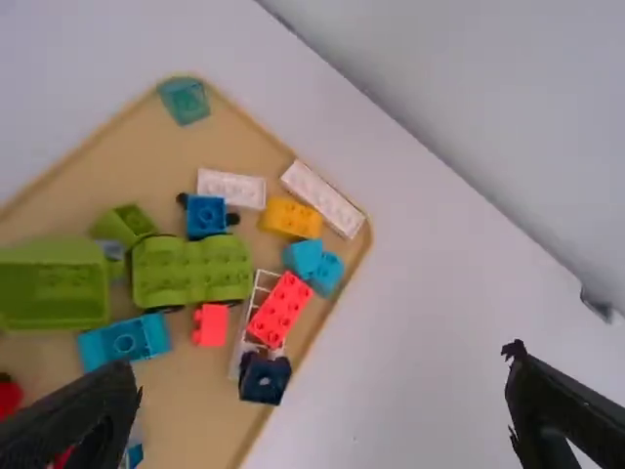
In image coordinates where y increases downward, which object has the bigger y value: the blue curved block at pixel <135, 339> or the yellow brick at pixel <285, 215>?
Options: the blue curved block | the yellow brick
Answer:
the blue curved block
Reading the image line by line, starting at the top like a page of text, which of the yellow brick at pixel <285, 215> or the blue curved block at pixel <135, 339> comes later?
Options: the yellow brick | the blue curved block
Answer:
the blue curved block
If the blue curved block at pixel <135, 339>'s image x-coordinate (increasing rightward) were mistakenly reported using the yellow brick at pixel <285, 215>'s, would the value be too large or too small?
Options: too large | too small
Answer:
too large
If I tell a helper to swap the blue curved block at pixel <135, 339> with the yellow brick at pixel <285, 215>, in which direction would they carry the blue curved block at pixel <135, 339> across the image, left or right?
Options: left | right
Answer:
right
